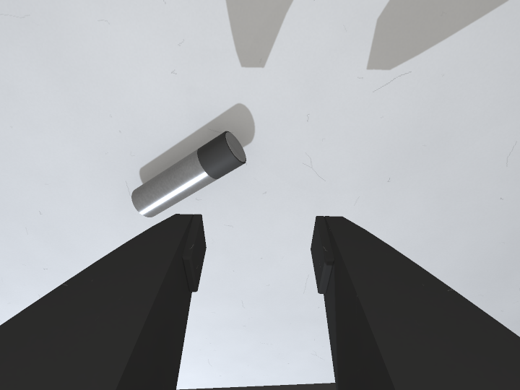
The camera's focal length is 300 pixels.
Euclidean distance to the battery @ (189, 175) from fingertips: 4 centimetres.
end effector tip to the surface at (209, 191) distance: 6 centimetres.
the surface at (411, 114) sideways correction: 6 centimetres to the right.
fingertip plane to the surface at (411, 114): 5 centimetres.
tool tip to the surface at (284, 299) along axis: 4 centimetres.
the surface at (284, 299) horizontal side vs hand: Right.
